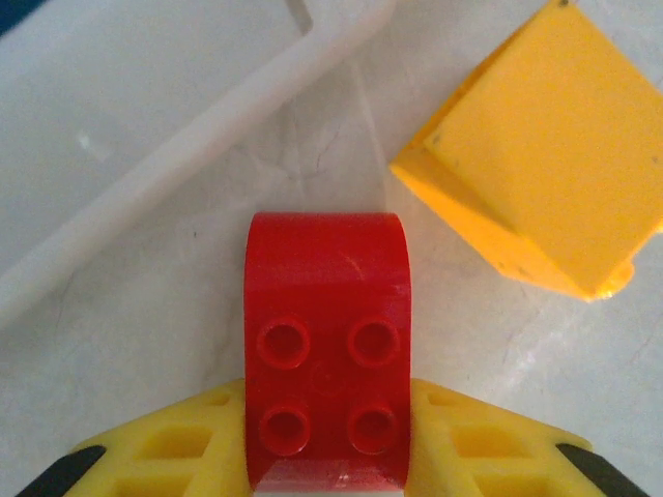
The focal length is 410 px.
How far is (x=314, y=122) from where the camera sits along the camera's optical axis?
0.092 metres

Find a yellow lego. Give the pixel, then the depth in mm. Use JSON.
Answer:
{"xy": [540, 154], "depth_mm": 64}

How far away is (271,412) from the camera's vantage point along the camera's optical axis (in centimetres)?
7.3

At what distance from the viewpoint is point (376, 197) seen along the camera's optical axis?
0.094m

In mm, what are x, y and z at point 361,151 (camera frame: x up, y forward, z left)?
(23, 93, -8)

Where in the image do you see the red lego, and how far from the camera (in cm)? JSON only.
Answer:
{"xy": [326, 352], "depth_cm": 7.4}

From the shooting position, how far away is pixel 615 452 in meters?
0.103

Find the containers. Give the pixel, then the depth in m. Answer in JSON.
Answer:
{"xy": [186, 154], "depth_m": 0.061}

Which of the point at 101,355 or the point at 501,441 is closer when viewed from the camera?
the point at 501,441

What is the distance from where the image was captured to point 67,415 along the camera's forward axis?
0.315ft

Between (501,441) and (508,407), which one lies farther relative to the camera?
(508,407)

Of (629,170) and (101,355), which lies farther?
(101,355)

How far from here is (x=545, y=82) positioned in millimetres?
63

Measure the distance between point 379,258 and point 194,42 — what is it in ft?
0.150

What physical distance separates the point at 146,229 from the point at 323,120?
48 mm

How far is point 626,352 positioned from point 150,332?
0.117 m

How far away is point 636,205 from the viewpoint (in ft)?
0.213

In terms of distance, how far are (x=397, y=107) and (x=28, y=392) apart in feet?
0.359

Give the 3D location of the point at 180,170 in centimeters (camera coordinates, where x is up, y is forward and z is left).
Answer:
(1.2, 6.2, 2.2)

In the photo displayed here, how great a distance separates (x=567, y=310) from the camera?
0.099 metres
